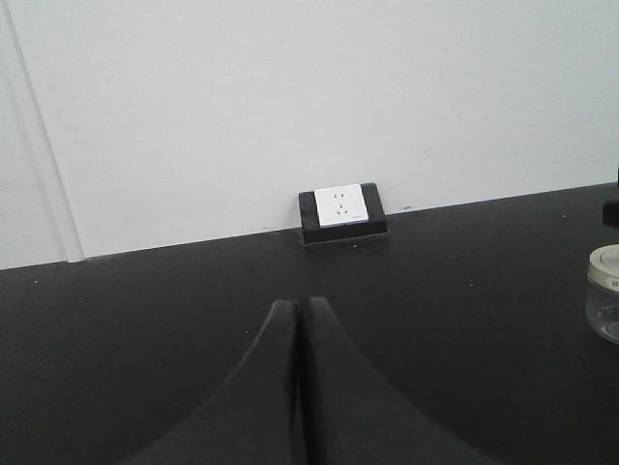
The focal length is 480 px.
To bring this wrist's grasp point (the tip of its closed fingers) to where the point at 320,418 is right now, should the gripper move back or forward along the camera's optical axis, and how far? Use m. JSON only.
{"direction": "back", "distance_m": 0.042}

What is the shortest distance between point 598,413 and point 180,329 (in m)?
0.453

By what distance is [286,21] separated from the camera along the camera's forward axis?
0.780 m

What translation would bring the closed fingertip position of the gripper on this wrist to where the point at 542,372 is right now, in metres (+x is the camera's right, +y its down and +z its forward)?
(0.227, 0.124, 0.325)

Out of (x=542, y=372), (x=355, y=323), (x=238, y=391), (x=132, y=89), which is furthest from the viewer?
(x=132, y=89)

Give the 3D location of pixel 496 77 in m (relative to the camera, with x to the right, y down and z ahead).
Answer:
(0.343, -0.227, 0.827)

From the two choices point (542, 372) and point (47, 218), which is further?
point (47, 218)

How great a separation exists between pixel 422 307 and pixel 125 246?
1.877 ft

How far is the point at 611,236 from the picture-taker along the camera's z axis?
686mm

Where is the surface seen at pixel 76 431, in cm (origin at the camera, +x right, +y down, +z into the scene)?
(-21.3, 21.4, 45.4)

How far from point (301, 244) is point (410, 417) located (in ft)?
2.435

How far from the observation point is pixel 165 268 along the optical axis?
0.793 meters

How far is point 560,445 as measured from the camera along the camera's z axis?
367 millimetres

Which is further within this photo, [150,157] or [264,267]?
[150,157]

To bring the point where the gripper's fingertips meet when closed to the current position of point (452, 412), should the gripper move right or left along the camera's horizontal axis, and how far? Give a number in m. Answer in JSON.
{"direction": "right", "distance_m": 0.133}

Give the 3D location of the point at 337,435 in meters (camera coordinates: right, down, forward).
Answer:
(0.005, 0.030, 0.063)

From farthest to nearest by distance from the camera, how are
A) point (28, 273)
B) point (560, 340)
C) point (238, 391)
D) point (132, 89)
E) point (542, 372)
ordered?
point (28, 273), point (132, 89), point (560, 340), point (542, 372), point (238, 391)

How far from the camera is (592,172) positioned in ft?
2.935

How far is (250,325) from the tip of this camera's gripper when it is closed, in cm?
49.1

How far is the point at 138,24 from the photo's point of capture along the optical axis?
30.34 inches

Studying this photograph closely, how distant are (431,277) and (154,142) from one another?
1.701 feet

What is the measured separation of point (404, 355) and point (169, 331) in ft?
0.971

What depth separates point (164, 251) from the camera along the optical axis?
2.835 ft

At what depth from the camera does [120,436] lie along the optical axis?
44.0cm

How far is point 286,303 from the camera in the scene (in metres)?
0.109

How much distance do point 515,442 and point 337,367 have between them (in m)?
0.371

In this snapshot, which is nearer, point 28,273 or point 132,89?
point 132,89
